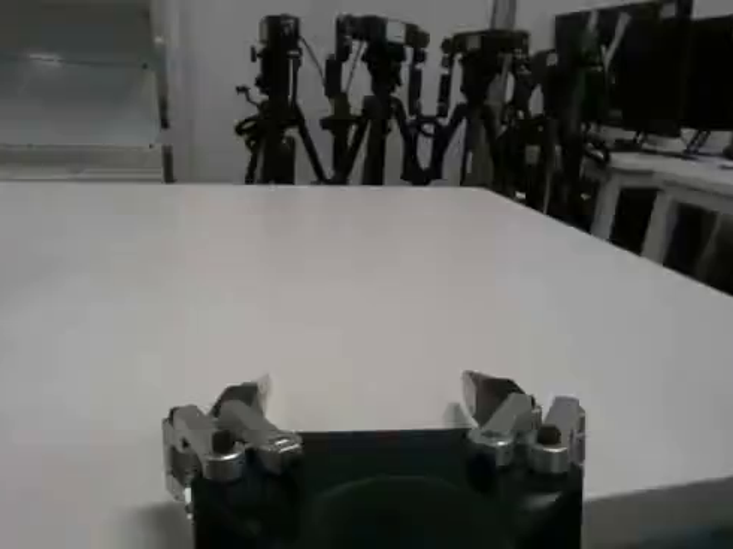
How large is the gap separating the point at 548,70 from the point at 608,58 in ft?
1.030

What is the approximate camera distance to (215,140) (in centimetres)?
149.7

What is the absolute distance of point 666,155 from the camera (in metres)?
1.614

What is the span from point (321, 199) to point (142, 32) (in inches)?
36.76

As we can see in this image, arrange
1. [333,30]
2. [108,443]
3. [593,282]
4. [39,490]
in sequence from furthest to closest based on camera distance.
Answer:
[333,30]
[593,282]
[108,443]
[39,490]

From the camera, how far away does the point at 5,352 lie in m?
0.246

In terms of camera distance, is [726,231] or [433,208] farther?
[726,231]

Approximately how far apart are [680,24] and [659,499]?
4.930 ft

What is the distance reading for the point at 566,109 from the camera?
141.5 cm

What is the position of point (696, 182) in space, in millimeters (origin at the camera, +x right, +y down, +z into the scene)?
(715, -198, 1080)

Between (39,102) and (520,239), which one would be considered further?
(39,102)

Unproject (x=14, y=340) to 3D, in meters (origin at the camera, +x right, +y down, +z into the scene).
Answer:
(-0.189, 0.036, 0.258)

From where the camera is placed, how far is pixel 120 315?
0.293 metres

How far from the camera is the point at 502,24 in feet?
5.727

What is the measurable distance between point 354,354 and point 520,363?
0.090 metres

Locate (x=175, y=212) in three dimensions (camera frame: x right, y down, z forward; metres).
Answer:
(-0.206, -0.066, 0.529)

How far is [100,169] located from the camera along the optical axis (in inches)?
42.35

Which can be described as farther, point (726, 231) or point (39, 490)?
point (726, 231)

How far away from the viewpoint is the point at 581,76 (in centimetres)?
132.4

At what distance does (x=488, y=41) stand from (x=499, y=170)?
1.043 ft

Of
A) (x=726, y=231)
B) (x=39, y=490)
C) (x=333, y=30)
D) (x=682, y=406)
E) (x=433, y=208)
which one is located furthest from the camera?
(x=726, y=231)

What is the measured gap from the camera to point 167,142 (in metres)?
0.894

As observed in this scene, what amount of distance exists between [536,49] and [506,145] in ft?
2.506
